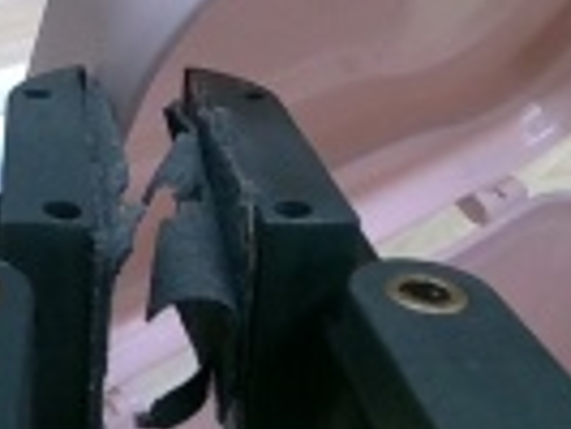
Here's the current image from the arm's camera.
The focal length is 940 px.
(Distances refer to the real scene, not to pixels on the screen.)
point-to-point distance the spot at (251, 212)–the spot at (564, 113): 9.8 in
distance from camera to the spot at (246, 212): 3.2 in
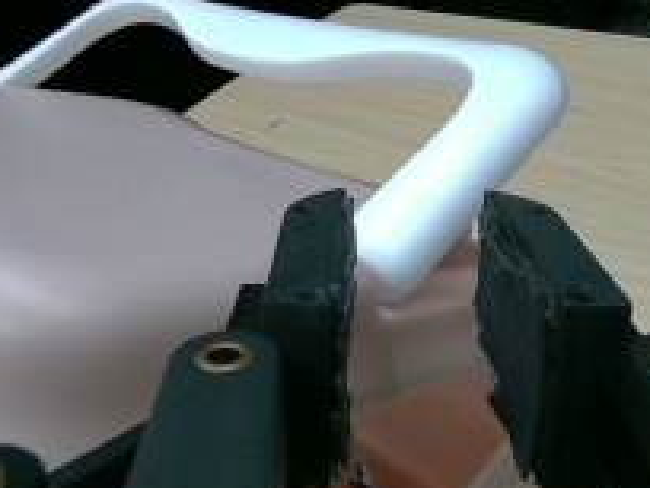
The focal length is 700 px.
point-to-point distance the spot at (530, 339)–the spot at (498, 307): 0.4 in
distance from camera to the spot at (281, 301): 2.9 in
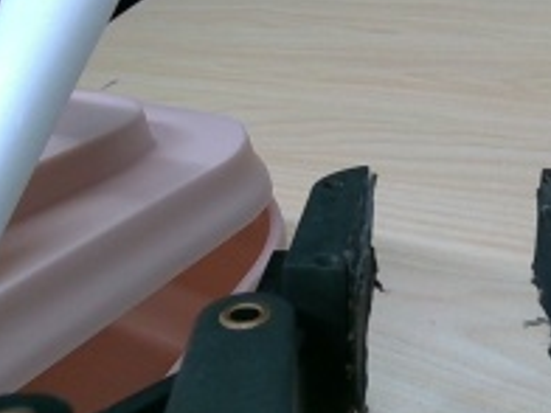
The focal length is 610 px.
point-to-point distance the spot at (167, 71)–the spot at (524, 394): 16.2 in
distance from camera to the spot at (411, 85): 16.1 in
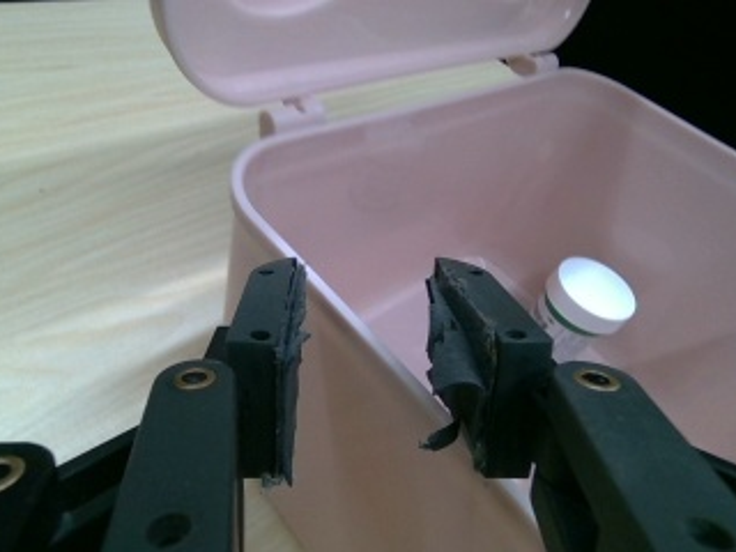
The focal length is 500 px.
point-to-point distance the small white-capped jar near (583, 302)–the spot at (251, 224): 7.4 in
distance from camera to the small white-capped jar near (583, 302): 9.8 in
